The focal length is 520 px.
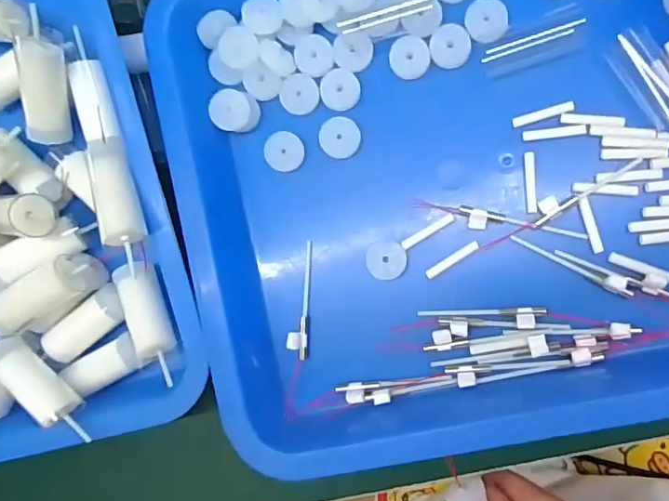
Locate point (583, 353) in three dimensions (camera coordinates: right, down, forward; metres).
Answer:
(0.122, 0.050, 0.243)

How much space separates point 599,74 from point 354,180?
0.13m

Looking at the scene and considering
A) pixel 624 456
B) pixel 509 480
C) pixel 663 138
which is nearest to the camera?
pixel 663 138

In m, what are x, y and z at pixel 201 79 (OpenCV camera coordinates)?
(-0.069, -0.091, 0.290)

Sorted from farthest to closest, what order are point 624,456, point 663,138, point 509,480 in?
point 624,456 > point 509,480 > point 663,138

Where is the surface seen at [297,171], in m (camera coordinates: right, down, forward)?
(-0.019, -0.042, 0.286)

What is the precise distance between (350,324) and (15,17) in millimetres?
224

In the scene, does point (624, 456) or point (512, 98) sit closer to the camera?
point (512, 98)

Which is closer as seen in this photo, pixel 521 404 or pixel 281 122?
pixel 521 404

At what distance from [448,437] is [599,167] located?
153 mm

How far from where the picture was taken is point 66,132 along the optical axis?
29.1 cm

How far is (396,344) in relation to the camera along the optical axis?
0.27 meters

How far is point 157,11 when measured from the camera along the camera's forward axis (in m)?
0.28

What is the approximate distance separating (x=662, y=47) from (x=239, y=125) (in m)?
0.22

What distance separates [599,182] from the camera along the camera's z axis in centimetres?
24.6

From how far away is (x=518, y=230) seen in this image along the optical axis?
0.26 metres

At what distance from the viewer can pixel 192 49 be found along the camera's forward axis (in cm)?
28.6

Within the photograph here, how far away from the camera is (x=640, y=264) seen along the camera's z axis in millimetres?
241

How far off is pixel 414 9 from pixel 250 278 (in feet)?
0.54

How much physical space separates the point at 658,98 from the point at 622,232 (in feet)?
0.22

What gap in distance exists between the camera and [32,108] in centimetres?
28.3

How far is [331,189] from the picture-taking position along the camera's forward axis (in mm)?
282
